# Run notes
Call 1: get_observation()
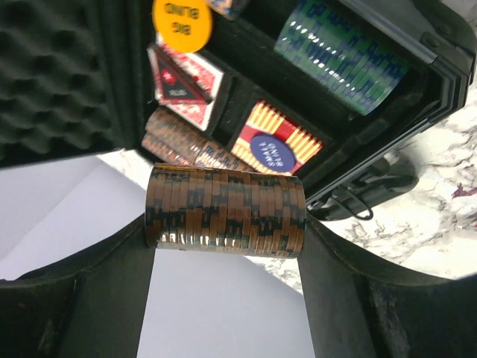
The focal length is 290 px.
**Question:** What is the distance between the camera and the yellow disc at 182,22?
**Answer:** 22.1 centimetres

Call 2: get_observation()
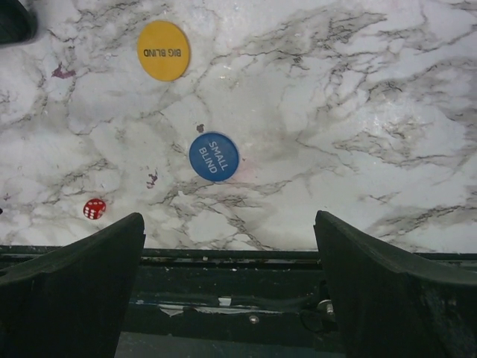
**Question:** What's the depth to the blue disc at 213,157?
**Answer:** 28.0 centimetres

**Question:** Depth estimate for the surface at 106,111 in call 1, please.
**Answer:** 34.0 centimetres

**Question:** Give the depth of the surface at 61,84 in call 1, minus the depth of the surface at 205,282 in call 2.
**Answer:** -7.6 centimetres

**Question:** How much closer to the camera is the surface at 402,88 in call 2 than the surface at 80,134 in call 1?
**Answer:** 13.8 centimetres

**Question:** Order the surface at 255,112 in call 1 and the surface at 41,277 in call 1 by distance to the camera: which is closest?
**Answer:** the surface at 41,277 in call 1

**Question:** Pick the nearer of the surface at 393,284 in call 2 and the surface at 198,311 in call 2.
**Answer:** the surface at 393,284 in call 2

